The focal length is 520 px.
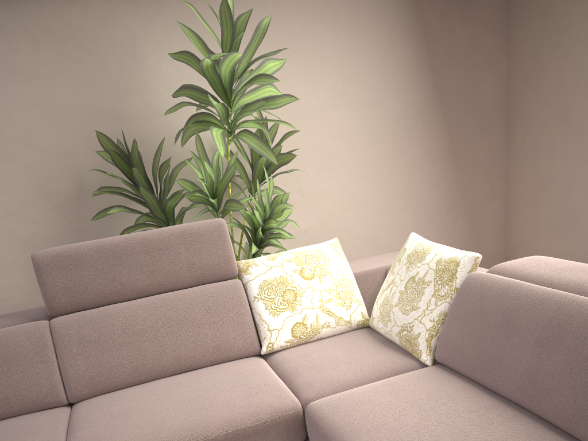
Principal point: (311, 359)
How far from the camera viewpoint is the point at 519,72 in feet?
10.9

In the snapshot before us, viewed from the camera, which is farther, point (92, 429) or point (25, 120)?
point (25, 120)

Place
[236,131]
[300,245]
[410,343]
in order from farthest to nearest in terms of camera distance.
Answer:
[300,245] > [236,131] > [410,343]

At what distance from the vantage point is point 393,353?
79.7 inches

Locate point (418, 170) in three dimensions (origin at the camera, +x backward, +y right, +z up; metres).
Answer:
(-3.43, 0.70, 1.24)

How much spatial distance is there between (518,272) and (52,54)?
2.46m

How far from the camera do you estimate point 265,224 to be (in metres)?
2.65

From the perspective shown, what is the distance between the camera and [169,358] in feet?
6.92

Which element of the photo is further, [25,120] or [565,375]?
[25,120]

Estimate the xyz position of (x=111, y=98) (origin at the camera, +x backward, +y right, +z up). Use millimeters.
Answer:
(-2716, -1043, 1363)

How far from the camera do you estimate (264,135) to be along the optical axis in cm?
272

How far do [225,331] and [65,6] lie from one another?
1842 millimetres

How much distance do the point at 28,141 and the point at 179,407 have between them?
1805 mm

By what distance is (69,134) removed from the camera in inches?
106

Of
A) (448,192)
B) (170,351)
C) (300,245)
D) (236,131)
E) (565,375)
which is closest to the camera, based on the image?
(565,375)

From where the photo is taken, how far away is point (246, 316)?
7.28 ft

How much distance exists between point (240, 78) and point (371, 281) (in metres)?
1.14

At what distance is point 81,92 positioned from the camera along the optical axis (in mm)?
2663

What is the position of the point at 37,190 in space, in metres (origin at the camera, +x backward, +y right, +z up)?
(-2.73, -1.44, 0.88)

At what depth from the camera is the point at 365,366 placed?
195 centimetres

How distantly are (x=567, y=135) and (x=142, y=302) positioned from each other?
8.76 ft

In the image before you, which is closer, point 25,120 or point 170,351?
point 170,351

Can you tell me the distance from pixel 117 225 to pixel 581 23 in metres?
2.78
